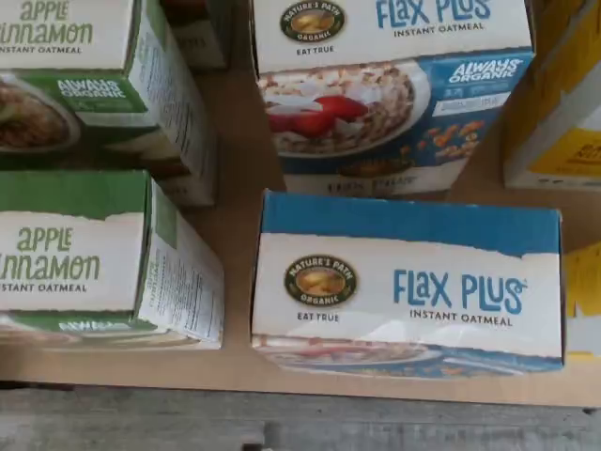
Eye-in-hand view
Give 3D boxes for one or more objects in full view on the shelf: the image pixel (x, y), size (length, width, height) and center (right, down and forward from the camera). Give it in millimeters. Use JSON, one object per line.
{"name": "blue oatmeal box", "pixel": [361, 287], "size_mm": [122, 71, 208], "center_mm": [46, 49, 324]}

